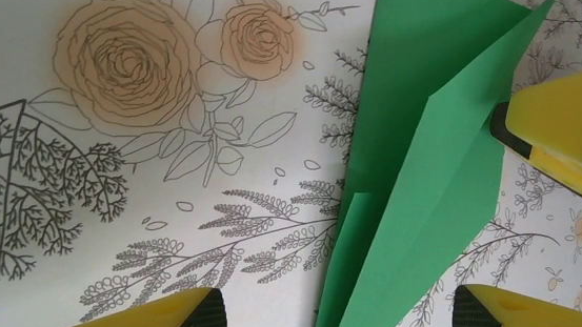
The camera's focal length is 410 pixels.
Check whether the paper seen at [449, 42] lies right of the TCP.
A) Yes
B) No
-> A
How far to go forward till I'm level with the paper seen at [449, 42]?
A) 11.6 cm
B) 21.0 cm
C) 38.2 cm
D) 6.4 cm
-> A
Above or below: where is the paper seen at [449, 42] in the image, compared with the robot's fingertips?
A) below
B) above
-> B
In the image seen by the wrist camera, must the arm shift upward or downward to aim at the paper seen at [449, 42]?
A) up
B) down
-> A
